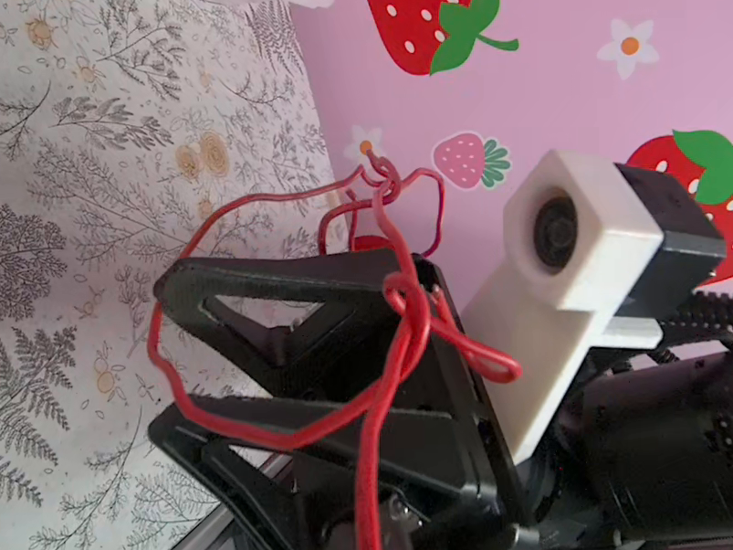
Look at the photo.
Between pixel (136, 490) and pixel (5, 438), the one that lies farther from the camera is pixel (136, 490).
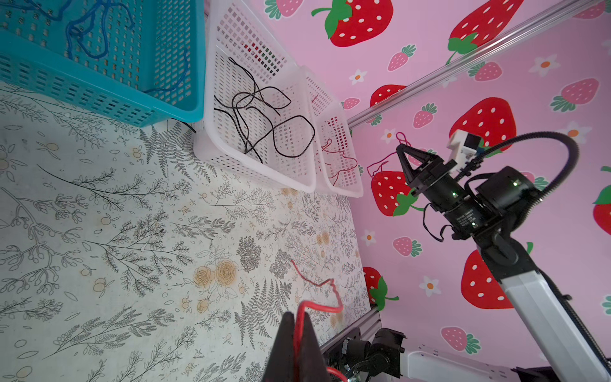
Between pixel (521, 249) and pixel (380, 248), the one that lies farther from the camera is pixel (380, 248).
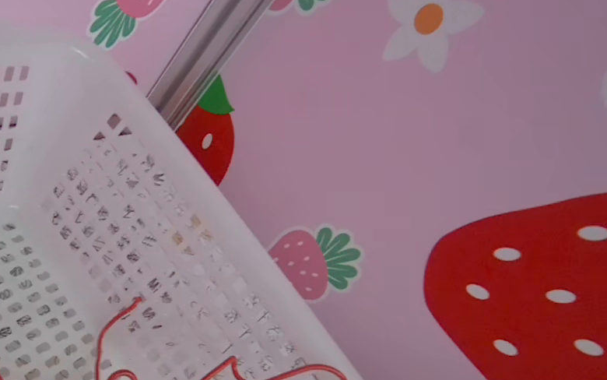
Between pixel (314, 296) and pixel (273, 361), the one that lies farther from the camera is pixel (314, 296).
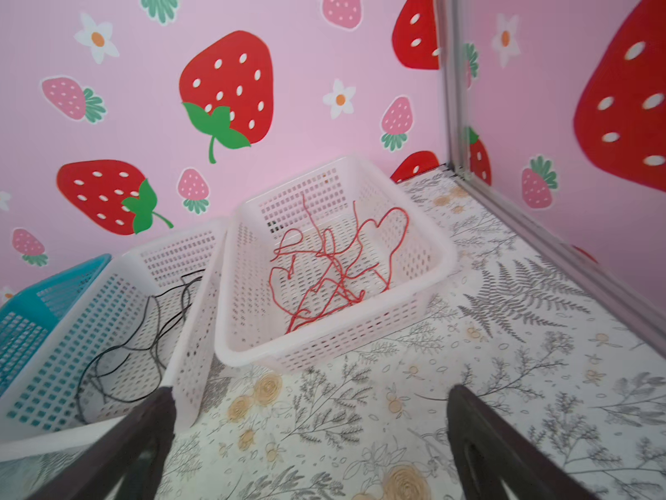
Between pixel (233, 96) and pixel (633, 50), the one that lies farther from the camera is pixel (233, 96).
